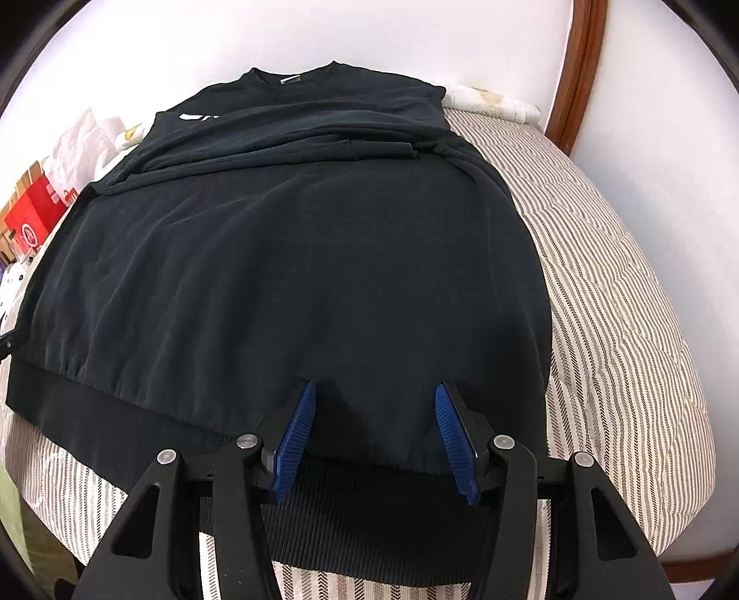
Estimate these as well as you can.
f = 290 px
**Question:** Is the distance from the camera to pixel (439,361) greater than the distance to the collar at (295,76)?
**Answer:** No.

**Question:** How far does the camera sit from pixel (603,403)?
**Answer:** That's 0.122m.

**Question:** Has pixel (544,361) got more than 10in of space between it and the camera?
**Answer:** No.

